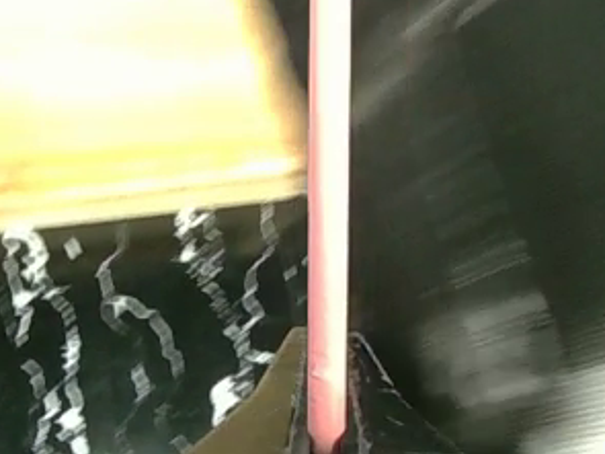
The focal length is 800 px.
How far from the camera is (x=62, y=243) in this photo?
46.0cm

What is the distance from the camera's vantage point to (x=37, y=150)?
466 millimetres

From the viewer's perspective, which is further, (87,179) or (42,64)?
(42,64)

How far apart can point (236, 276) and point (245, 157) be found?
3.00 inches

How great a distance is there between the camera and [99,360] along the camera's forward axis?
0.45 meters

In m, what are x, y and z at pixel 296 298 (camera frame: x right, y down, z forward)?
(-0.004, 0.046, 0.508)

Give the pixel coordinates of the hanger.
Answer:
(331, 163)

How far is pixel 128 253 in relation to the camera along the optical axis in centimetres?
47.4

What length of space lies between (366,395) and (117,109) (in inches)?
16.28

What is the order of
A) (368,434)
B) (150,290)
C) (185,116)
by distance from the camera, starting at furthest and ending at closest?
(185,116) → (150,290) → (368,434)

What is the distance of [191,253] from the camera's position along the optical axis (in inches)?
19.27

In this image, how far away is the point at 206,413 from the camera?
463mm

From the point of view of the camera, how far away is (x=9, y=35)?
1.573ft

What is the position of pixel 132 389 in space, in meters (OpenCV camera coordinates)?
(-0.095, 0.091, 0.451)

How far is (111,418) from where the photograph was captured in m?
0.44

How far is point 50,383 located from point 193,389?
7.9 centimetres

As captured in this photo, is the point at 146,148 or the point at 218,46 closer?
the point at 146,148

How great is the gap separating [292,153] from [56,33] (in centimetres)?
15.9
